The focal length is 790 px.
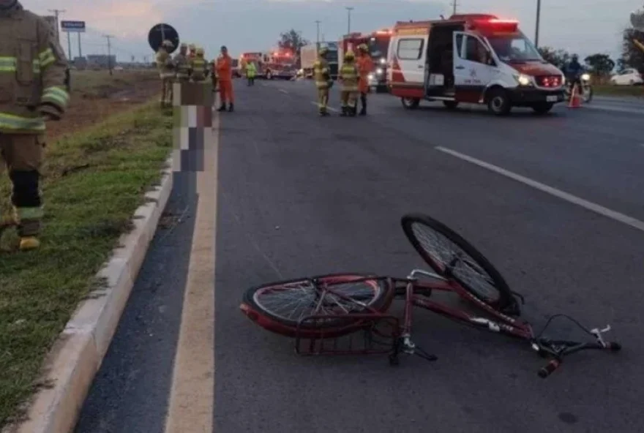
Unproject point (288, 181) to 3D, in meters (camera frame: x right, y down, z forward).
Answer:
(-0.38, -0.40, 9.11)

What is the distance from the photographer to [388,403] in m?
3.36

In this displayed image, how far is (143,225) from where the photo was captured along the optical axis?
591cm

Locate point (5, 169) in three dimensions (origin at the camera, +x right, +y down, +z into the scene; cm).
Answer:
(-216, -32, 543)

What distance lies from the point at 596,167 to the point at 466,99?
1096cm

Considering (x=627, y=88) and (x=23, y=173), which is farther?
(x=627, y=88)

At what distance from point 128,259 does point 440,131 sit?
449 inches

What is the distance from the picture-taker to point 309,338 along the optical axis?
3850mm

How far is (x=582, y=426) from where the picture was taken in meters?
3.17

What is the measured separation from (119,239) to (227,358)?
1891 millimetres

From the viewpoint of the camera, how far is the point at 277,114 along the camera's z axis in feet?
65.8

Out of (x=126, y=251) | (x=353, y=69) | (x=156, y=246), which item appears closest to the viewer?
(x=126, y=251)

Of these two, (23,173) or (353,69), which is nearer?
(23,173)

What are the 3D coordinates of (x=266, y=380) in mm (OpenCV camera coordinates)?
(-250, 743, 3592)

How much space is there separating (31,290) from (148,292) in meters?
0.74

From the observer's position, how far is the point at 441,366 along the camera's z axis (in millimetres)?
3754

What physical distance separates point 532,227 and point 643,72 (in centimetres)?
4327

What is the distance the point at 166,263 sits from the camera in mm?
5496

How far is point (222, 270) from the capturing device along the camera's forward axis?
5.32m

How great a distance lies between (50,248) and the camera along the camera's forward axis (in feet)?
17.0

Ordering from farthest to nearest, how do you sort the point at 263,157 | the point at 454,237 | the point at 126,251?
the point at 263,157 > the point at 126,251 > the point at 454,237

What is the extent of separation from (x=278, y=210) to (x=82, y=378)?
162 inches

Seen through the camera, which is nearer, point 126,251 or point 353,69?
point 126,251
